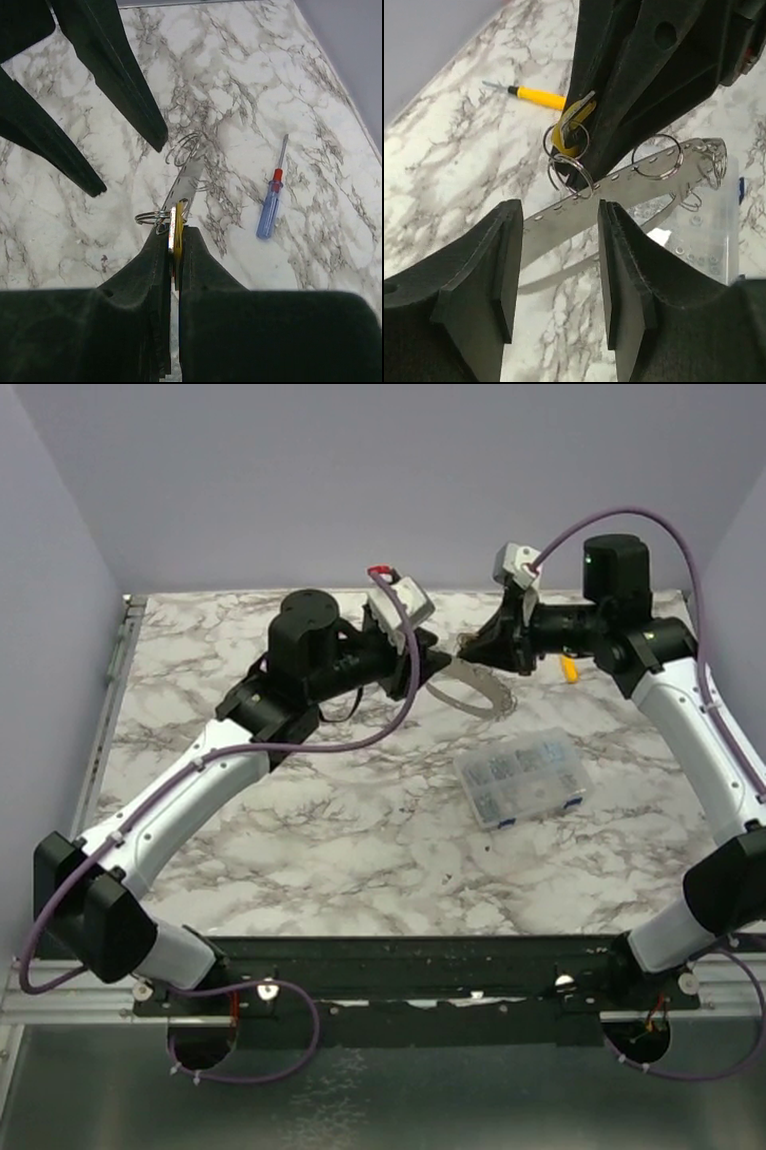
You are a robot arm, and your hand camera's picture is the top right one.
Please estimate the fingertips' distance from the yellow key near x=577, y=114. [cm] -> 3.8
